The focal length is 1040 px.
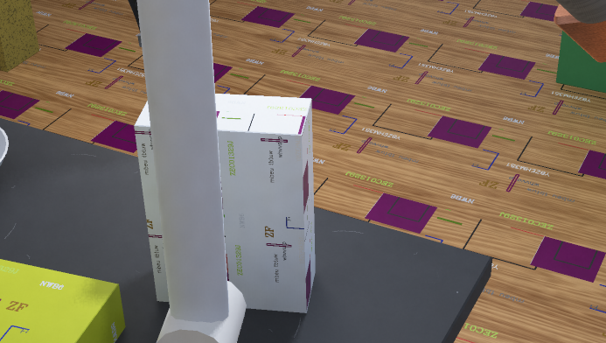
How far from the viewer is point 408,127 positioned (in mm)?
2683

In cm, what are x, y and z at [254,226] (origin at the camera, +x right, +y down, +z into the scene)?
(-4.7, 5.4, 102.6)

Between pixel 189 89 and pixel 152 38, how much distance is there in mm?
47

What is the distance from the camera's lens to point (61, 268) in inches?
45.32

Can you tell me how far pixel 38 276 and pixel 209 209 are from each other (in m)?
0.308

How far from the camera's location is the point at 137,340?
1.053m

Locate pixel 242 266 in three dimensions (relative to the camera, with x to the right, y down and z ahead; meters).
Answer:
(-0.061, 0.096, 1.057)

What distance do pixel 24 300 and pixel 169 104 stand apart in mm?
358

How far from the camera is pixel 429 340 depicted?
104.3cm

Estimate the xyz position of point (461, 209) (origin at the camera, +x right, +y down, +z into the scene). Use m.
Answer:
(0.361, 0.087, 2.384)

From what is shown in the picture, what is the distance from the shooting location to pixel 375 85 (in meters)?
2.867

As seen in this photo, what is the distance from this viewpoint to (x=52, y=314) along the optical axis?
100.1 cm

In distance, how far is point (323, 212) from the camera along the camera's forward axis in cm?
122.6

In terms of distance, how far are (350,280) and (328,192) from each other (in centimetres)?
133.2

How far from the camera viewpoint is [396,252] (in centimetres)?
116.1

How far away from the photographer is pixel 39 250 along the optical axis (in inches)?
46.37

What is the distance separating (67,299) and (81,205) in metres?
0.248
